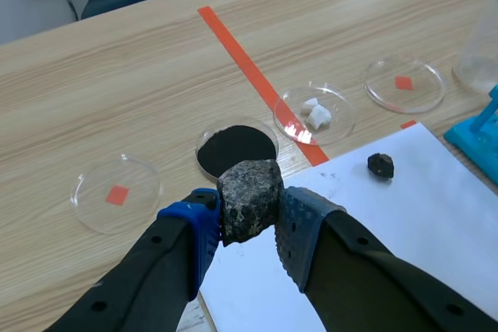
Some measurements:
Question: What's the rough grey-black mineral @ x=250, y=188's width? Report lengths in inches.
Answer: 1.0 inches.

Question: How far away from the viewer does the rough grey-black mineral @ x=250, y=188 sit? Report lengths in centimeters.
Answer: 14.2 centimeters.

